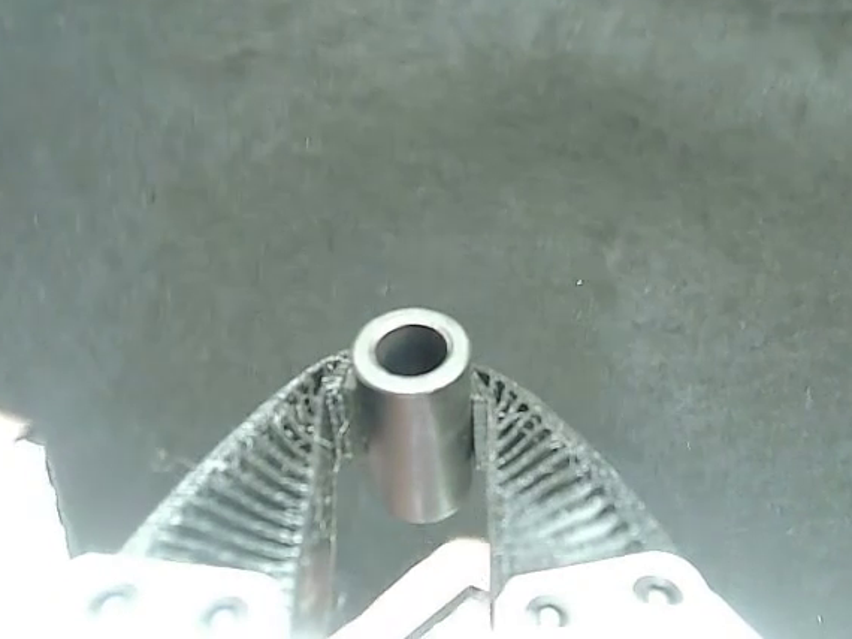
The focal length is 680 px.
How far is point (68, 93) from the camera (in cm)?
25.7
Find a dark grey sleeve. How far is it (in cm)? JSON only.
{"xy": [411, 422], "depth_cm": 11.5}
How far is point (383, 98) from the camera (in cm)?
24.5
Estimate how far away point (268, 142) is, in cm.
25.0
